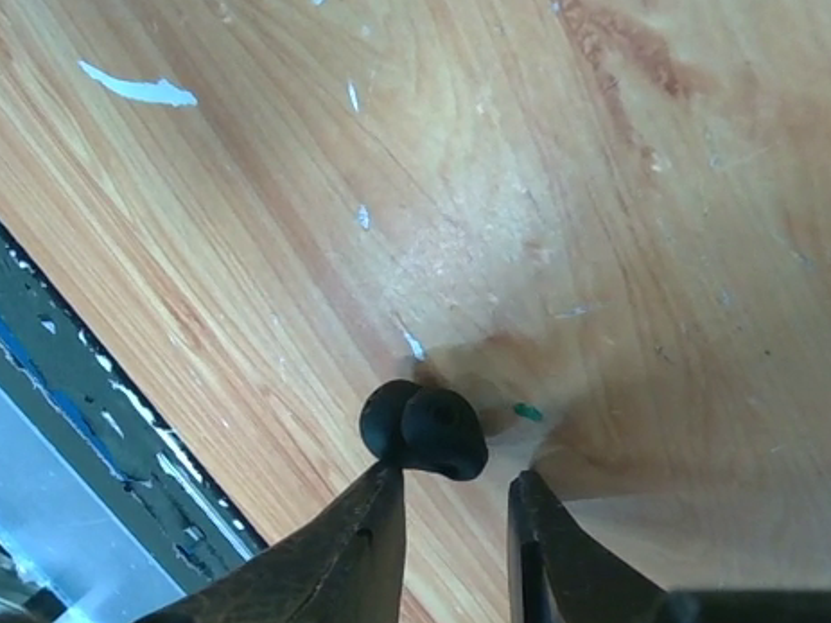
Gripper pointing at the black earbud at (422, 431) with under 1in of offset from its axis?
yes

